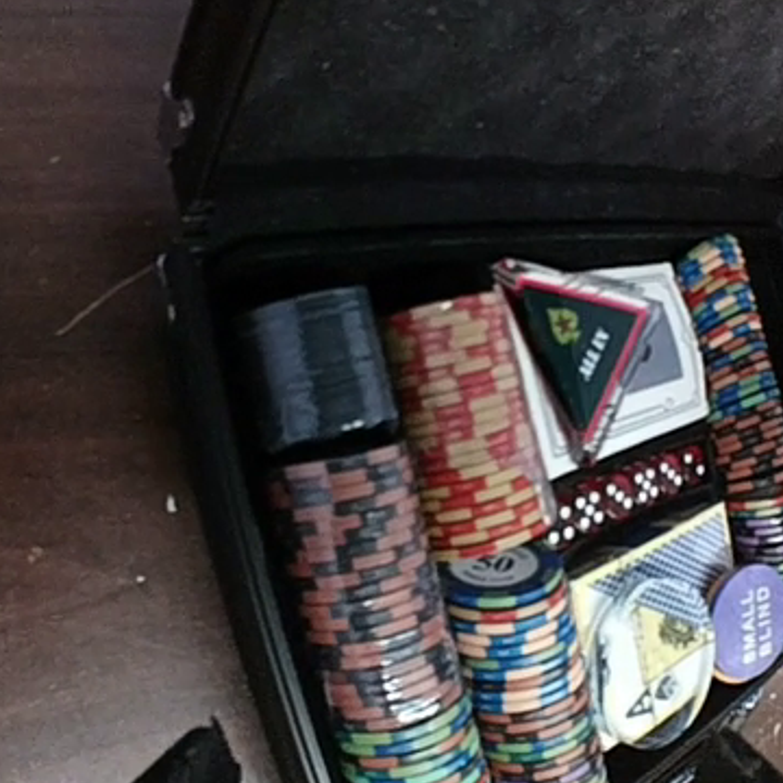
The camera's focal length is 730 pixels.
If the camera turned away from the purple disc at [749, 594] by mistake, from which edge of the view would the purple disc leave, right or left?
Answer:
Right
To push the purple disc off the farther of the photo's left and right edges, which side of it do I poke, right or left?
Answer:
Right
